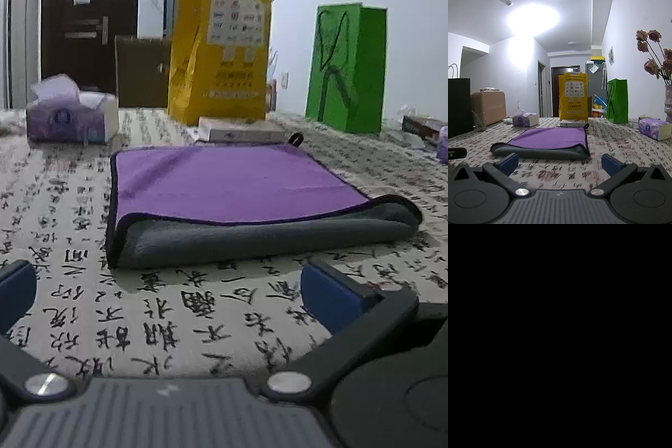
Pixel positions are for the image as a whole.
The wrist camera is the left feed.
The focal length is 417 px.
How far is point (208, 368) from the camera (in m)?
0.202
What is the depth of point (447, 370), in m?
0.053
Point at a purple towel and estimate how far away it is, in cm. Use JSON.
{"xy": [226, 177], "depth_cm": 49.2}
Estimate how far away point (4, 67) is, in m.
3.498
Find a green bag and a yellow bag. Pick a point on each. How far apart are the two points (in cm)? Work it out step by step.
Green bag: pixel (346, 67), depth ~ 78.6 cm
Yellow bag: pixel (223, 46), depth ~ 73.1 cm
Gap across the image ~ 26.5 cm
Depth gap = 78.6 - 73.1 = 5.5 cm
Total distance = sqrt(gap across the image**2 + depth gap**2) = sqrt(26.5**2 + 5.5**2) = 27.1 cm
